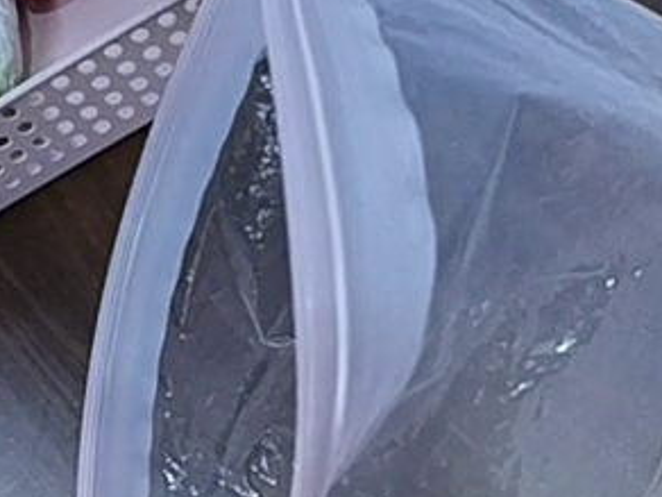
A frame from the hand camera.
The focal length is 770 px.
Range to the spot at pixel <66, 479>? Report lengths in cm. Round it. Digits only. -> 35
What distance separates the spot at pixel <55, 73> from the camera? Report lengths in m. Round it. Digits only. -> 0.33
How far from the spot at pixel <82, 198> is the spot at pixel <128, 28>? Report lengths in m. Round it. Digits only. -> 0.11
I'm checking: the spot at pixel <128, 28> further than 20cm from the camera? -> Yes
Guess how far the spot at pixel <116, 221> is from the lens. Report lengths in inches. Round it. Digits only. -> 15
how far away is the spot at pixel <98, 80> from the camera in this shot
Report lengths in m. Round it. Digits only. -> 0.36
